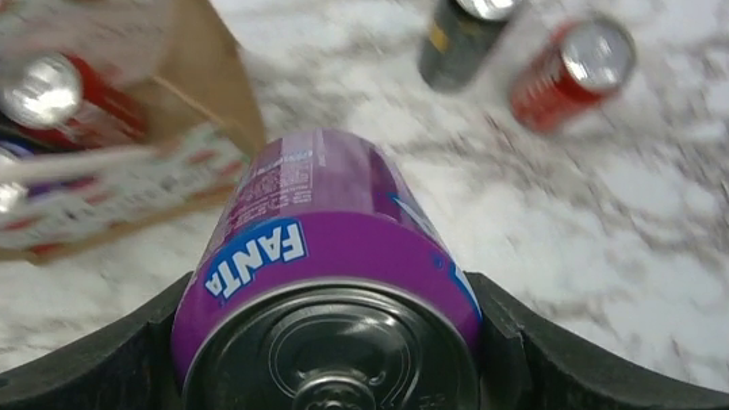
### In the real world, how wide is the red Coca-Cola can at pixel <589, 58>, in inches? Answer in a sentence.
The red Coca-Cola can at pixel <589, 58> has a width of 2.2 inches.

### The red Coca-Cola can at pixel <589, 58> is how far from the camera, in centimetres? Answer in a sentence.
The distance between the lens and the red Coca-Cola can at pixel <589, 58> is 36.9 centimetres.

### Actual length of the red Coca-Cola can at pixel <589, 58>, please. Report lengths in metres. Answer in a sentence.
Taking its longest dimension, the red Coca-Cola can at pixel <589, 58> measures about 0.113 metres.

